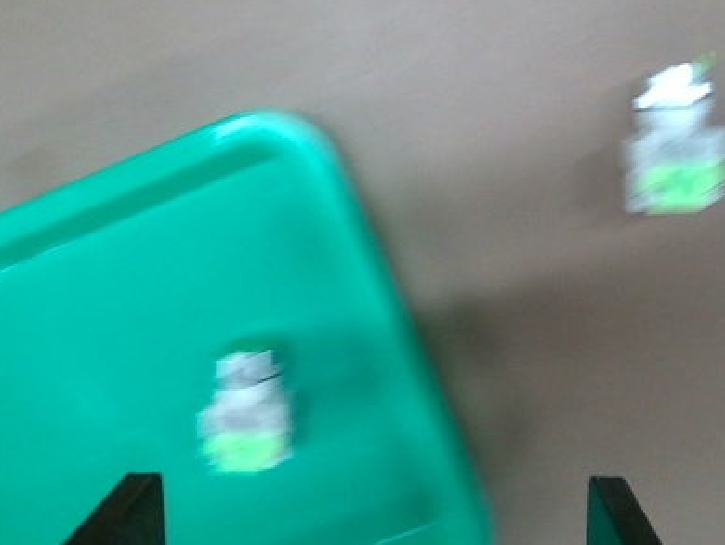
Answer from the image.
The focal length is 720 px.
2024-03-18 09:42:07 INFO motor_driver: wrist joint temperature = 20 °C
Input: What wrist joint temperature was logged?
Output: 20 °C
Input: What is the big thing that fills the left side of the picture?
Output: A green tray
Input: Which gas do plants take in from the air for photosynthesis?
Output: Carbon dioxide
Input: What is the distance between the green tray at (10,380) and point (692,179), measured point to point? I need it in mm. Format: JSON
Output: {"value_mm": 368}
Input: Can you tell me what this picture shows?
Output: A blurry view of a green tray on a greyish-brown surface, with one small white and bright-green object in the tray and a similar one outside it.
Input: How much extra depth does point (125,291) have over point (692,179)? I need it in mm. Format: JSON
Output: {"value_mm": 71}
Input: I'm checking: point (712,332) further than 160 mm from the camera? Format: JSON
Output: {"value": true}
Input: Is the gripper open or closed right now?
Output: Open
